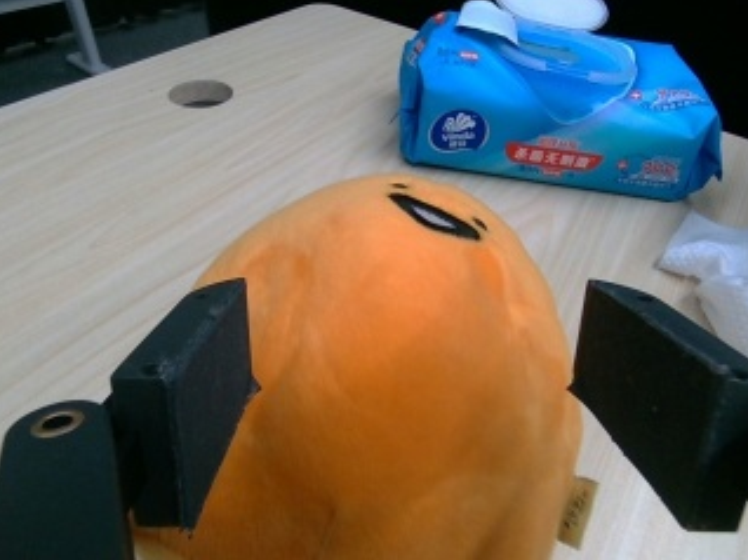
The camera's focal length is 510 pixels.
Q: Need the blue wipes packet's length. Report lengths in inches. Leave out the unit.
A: 7.8
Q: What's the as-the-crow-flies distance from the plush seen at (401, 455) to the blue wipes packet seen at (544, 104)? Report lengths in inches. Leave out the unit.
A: 10.5
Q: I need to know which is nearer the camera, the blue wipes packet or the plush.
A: plush
